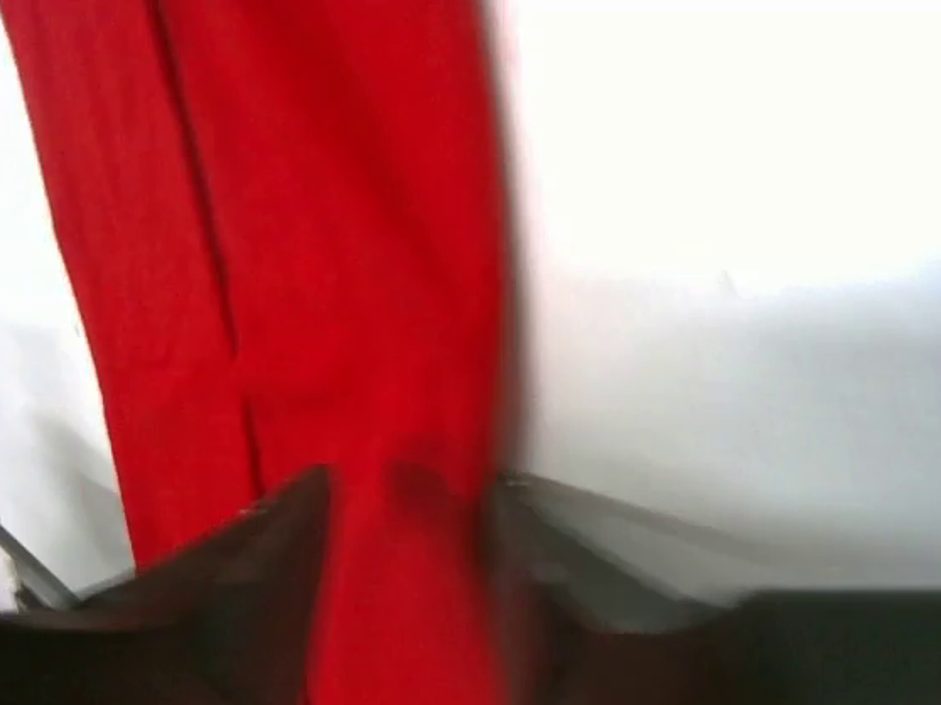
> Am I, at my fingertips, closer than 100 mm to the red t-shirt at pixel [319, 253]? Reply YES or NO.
YES.
